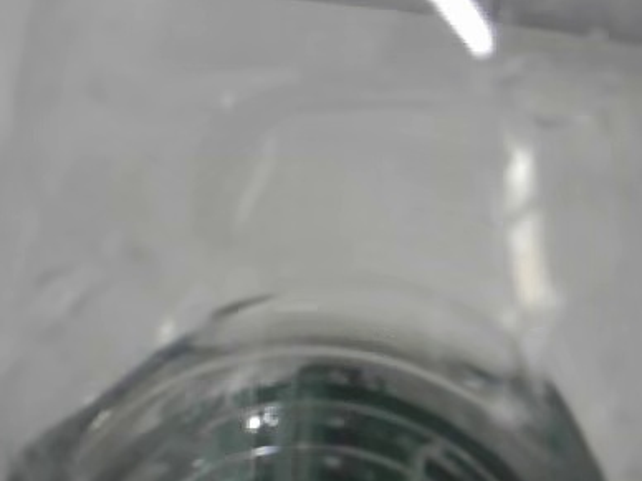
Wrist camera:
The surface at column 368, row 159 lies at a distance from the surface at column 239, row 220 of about 8.5cm.
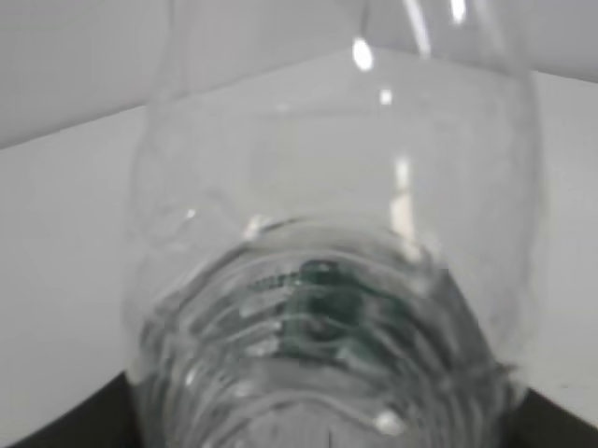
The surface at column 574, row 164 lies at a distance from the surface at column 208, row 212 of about 29.7cm.
